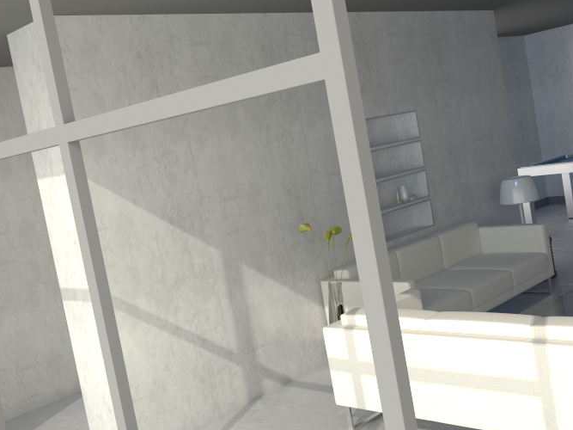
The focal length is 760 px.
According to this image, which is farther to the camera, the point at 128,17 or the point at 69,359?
the point at 69,359

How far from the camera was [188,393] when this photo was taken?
15.3 ft

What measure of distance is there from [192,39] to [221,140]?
660 millimetres

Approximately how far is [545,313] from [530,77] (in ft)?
22.2

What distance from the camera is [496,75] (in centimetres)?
724

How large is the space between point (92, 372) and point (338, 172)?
2.25 m

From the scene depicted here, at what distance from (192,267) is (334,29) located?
3508mm

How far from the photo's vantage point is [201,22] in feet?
16.0

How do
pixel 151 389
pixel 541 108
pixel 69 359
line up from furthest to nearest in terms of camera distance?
pixel 541 108 → pixel 69 359 → pixel 151 389

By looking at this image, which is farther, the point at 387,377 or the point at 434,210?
the point at 434,210

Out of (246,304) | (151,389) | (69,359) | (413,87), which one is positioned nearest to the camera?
(151,389)

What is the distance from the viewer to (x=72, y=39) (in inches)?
167

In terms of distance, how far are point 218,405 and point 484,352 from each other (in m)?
2.01

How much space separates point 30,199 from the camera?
5.76m

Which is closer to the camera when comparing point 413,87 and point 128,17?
point 128,17

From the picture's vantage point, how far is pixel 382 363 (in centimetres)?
141

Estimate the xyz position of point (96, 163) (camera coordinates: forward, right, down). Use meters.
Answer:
(4.32, -1.06, -0.29)

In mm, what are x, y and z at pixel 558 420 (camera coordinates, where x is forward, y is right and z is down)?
(3190, 1153, 871)

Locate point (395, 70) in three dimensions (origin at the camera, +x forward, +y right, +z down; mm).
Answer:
(6189, 894, -1179)

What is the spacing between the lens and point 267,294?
16.8ft

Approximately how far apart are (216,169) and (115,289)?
3.37 ft

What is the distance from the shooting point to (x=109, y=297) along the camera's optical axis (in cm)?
216

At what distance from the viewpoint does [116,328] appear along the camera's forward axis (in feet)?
7.11
